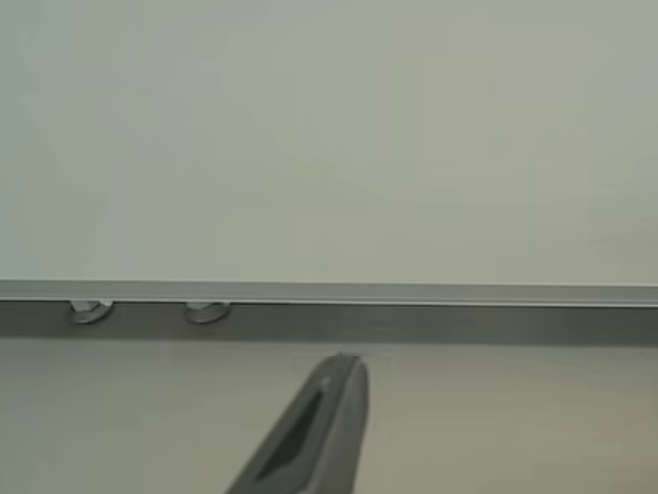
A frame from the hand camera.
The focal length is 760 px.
* **depth gap point (482, 360) vs the pale wall @ (353, 27) (mm):** 131
* **point (568, 211)–the pale wall @ (353, 27) distance (mm):** 179
* **point (568, 211) distance from lens (mm):** 491
* **depth to point (644, 284) (mm):** 509
* **point (123, 132) depth (from camera) (mm):** 537
* **point (524, 150) distance from viewpoint (mm):** 473
* **point (520, 466) observed depth (mm):** 496
* **camera-to-point (185, 130) distance (mm):** 525
